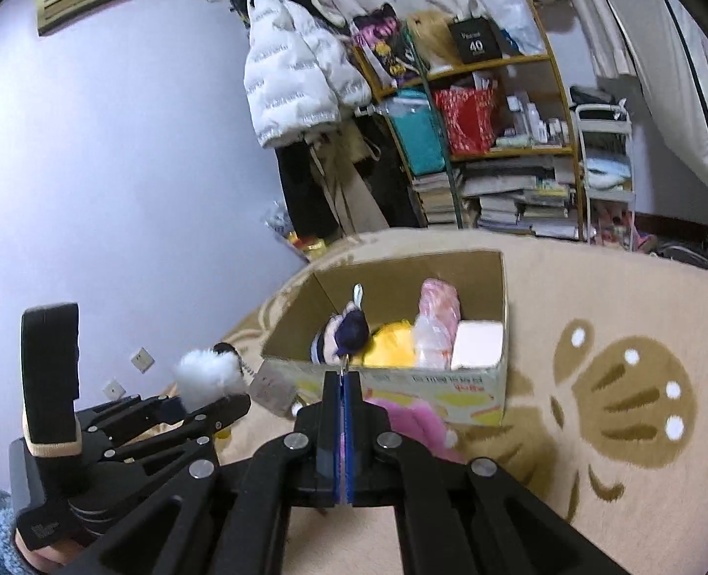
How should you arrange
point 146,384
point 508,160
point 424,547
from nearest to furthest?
point 424,547 → point 508,160 → point 146,384

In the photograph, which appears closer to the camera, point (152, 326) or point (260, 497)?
point (260, 497)

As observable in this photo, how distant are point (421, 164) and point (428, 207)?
187mm

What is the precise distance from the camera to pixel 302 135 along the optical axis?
0.995 m

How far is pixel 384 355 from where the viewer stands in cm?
28.8

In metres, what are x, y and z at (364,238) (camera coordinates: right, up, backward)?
(0.025, 0.121, -0.738)

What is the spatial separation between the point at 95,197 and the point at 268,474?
1338 mm

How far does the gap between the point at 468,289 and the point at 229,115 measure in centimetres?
134.4

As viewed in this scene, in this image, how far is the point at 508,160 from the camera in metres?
0.941

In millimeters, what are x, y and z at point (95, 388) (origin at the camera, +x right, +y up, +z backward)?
(-1118, -422, -905)

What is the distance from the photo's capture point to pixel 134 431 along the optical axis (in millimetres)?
149

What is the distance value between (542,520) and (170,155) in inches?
55.77

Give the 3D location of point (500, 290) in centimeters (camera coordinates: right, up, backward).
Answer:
(16.4, -0.2, -31.3)

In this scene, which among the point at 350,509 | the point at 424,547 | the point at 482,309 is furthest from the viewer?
the point at 482,309

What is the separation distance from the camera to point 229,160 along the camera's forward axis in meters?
1.204

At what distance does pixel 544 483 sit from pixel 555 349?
154 millimetres

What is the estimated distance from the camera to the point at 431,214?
3.966ft

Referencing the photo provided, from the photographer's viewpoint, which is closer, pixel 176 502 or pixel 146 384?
pixel 176 502

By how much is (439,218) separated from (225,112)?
3.514 ft

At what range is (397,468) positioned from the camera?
0.222ft

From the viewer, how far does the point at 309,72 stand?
0.818m

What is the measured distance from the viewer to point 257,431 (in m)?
0.358

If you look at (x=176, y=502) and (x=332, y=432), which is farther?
(x=332, y=432)
